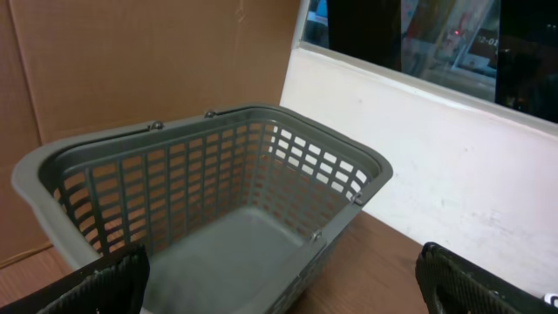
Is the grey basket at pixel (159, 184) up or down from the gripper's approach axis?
Move the gripper down.
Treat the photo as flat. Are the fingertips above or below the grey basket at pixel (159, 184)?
The fingertips appear below the grey basket at pixel (159, 184) in the photo.
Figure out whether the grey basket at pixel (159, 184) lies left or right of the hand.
It's left for the grey basket at pixel (159, 184).
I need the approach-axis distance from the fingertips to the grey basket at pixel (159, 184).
I'd say 12.1in.
